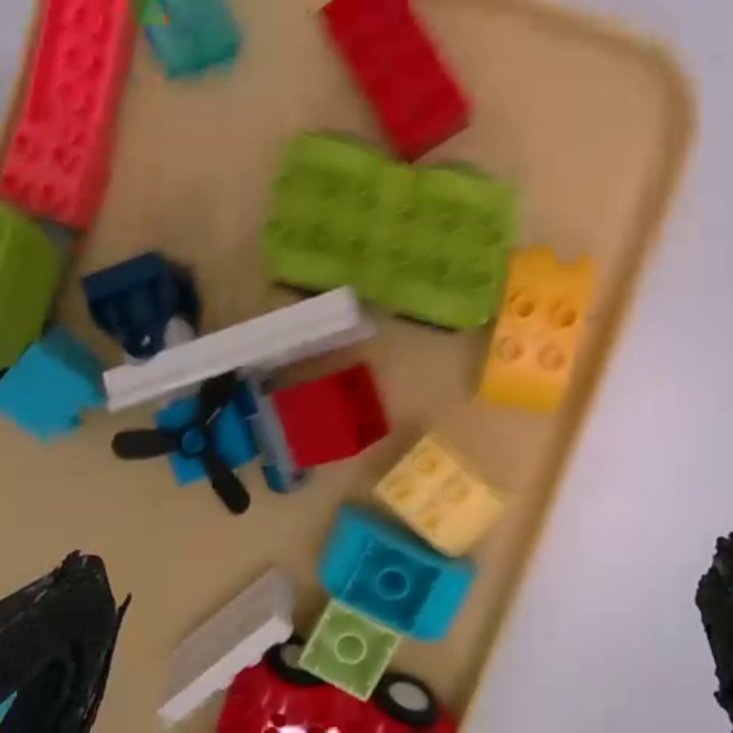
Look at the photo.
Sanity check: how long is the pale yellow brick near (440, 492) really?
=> 4.8 cm
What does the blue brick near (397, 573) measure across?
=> 3.7 cm
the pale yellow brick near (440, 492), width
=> 3.4 cm
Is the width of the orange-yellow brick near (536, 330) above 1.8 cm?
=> yes
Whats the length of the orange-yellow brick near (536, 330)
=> 6.1 cm
